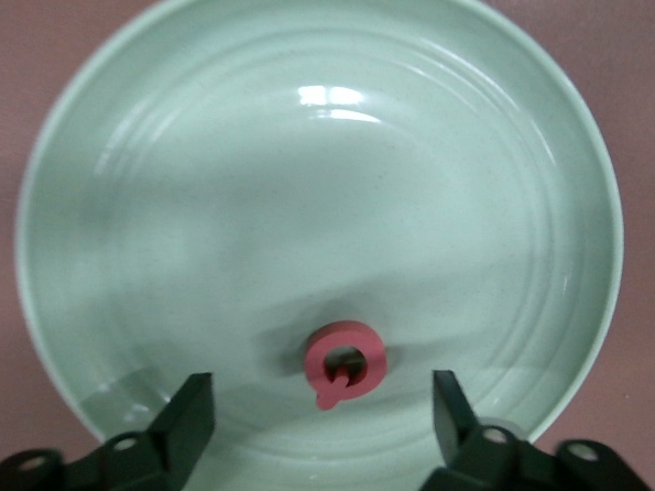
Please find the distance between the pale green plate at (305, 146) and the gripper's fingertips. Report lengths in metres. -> 0.090 m
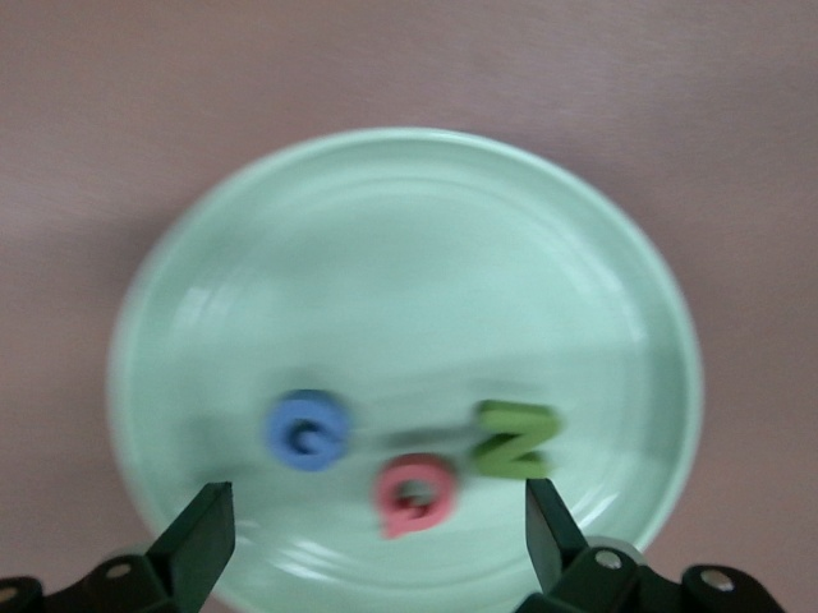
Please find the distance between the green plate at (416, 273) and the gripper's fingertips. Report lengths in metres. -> 0.074 m
